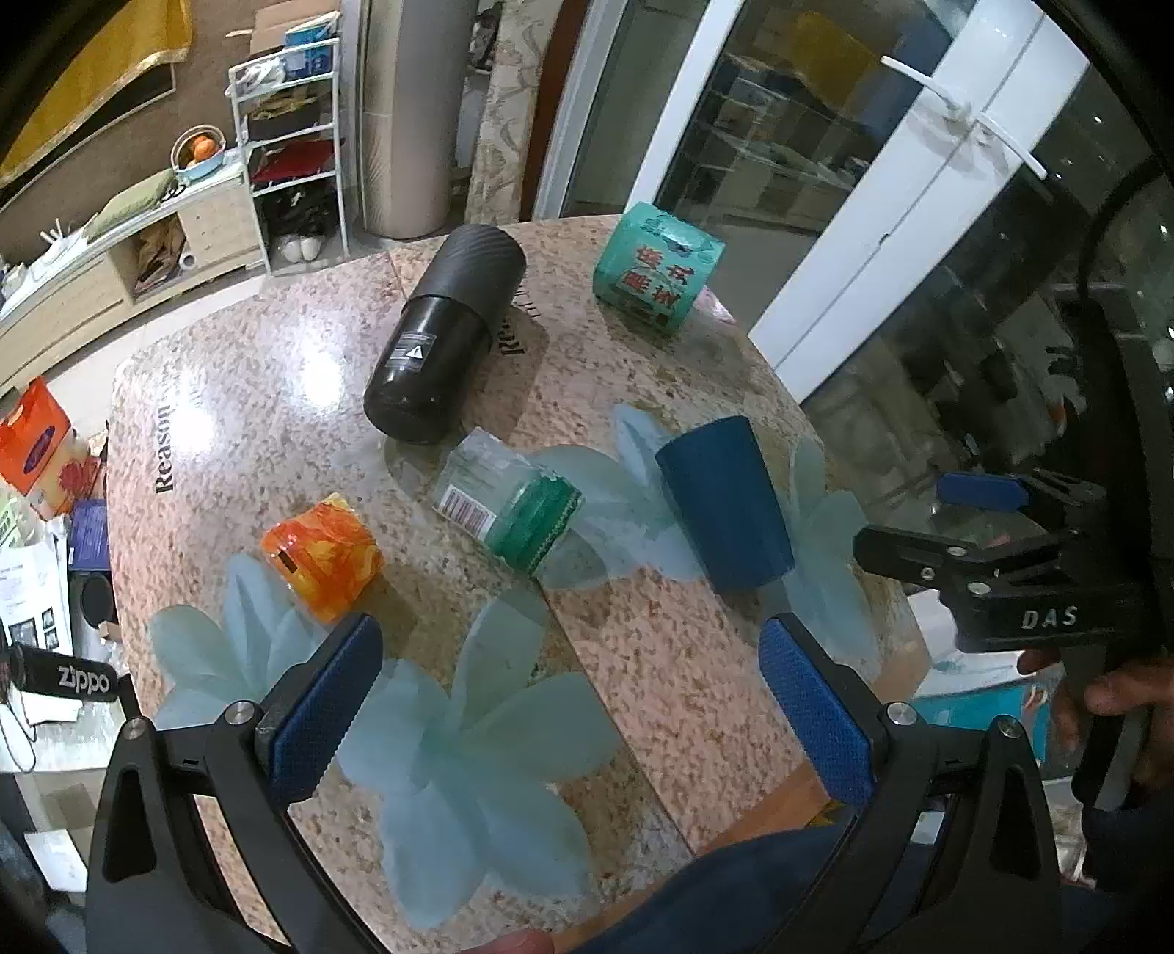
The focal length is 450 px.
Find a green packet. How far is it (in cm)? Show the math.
Position in the image: (507, 501)
Edge pixels: (448, 458), (558, 538)
Apparent size = √((558 - 448)² + (538 - 458)²) = 136 px
Real size ≈ 7.8 cm
Distance = focal length × real size / apparent size = 450 × 7.8 / 136 = 25.8 cm
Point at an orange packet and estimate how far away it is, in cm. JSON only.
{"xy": [323, 551], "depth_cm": 21.2}
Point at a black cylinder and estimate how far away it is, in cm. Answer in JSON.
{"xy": [458, 303], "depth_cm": 28.6}
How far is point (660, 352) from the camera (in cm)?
41.2
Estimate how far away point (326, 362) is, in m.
0.324
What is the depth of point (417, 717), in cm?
24.3
